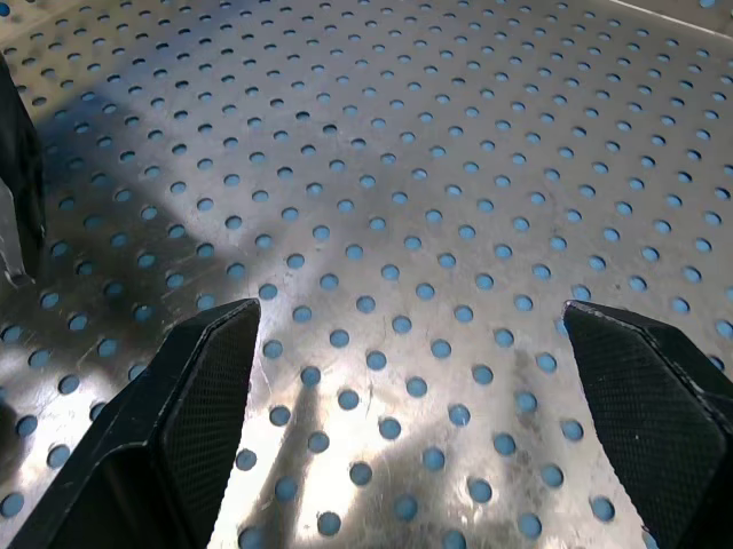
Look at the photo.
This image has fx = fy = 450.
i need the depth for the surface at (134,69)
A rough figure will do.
Approximately 214 millimeters
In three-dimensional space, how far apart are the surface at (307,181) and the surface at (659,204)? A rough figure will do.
Approximately 140 millimeters
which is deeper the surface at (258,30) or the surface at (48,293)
The surface at (258,30)
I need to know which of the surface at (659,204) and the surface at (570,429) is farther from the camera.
The surface at (659,204)
